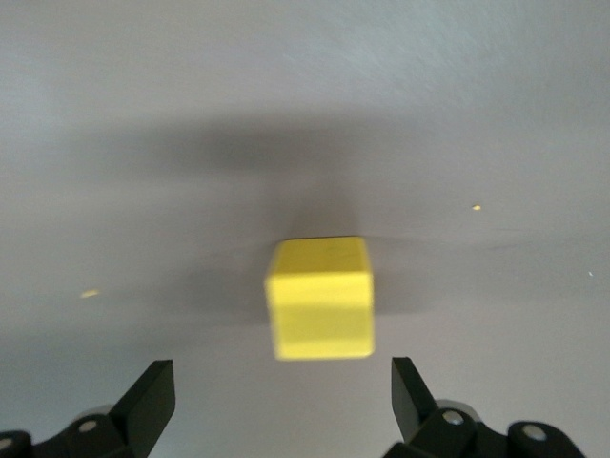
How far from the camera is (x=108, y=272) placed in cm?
24.4

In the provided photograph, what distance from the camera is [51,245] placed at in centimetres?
23.9

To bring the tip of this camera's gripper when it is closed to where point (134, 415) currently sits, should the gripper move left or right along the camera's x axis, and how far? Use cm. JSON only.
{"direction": "left", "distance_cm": 4.4}

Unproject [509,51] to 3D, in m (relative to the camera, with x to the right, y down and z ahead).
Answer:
(0.102, -0.090, 0.184)

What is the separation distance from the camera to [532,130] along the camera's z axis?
19.6cm

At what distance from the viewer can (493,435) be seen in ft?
0.339

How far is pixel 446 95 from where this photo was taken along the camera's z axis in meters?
0.193

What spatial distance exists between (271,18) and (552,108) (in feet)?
0.503

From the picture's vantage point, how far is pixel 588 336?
9.27 inches

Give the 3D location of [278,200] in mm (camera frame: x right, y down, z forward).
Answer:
(-17, -18, 220)

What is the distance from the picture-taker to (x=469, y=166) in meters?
0.205

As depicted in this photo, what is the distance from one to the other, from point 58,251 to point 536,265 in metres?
0.303

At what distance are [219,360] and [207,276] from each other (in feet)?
0.218

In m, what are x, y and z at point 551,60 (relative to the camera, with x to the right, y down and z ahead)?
(0.123, -0.086, 0.184)

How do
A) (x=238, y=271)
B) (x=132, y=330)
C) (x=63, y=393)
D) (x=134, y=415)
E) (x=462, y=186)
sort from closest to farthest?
(x=134, y=415) < (x=462, y=186) < (x=238, y=271) < (x=132, y=330) < (x=63, y=393)

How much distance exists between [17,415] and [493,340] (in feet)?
1.204

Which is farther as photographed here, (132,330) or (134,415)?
(132,330)

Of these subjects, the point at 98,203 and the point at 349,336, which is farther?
the point at 98,203

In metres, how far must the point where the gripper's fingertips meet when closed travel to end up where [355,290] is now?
0.049

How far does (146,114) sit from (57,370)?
0.208 metres

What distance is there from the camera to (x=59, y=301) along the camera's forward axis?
0.834 ft

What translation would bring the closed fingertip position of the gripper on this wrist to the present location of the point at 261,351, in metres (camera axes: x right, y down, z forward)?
(-0.021, 0.025, 0.093)

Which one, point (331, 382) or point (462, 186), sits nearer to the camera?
point (462, 186)

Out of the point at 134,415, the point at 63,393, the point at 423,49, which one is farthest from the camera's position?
the point at 63,393

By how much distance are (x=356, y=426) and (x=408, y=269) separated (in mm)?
133

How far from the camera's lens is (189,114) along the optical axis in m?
0.205

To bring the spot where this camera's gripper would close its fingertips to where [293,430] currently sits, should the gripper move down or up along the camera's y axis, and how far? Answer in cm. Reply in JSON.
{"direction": "down", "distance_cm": 9.3}
